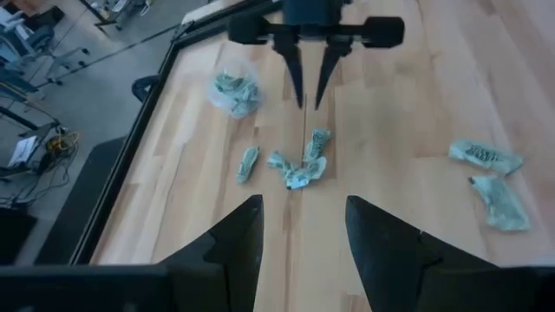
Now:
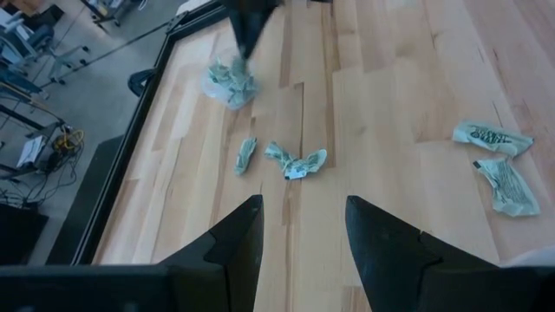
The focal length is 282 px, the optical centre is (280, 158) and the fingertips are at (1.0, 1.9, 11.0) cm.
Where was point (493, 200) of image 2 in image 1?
[486, 215]
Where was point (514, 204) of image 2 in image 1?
[506, 220]
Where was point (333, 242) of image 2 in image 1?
[333, 249]
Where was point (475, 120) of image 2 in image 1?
[470, 139]
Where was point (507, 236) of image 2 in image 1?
[500, 248]
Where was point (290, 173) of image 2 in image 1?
[292, 183]
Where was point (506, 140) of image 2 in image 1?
[498, 159]
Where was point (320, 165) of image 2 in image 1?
[321, 172]
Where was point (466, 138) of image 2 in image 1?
[462, 155]
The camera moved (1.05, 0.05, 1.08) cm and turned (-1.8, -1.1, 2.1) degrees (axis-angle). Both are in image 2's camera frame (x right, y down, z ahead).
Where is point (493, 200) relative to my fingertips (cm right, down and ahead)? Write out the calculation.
Match in image 1: (486, 215)
Lens distortion: small
Corrected for the turn = (486, 215) rotated by (1.8, 1.1, -2.1) degrees = (495, 199)
Shift in x = 495 - 493 = 2 px, too small to triangulate
Depth ~ 24.1 cm
Right of the camera ~ 18.5 cm
Down from the camera ~ 3.6 cm
Offset = (right, down, depth) - fingertips = (18.5, 3.6, 24.1) - (1.0, 1.9, 11.0) = (17.5, 1.7, 13.1) cm
Between the fingers? no
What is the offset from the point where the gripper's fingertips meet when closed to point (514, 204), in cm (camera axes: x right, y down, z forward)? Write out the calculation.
Match in image 1: (506, 220)
Lens distortion: small
Corrected for the turn = (506, 220) rotated by (1.8, 1.1, -2.1) degrees = (516, 203)
Shift in x = 516 - 514 = 2 px, too small to triangulate
Depth ~ 22.6 cm
Right of the camera ~ 19.1 cm
Down from the camera ~ 3.8 cm
Offset = (right, down, depth) - fingertips = (19.1, 3.8, 22.6) - (1.0, 1.9, 11.0) = (18.1, 1.9, 11.6) cm
Between the fingers? no
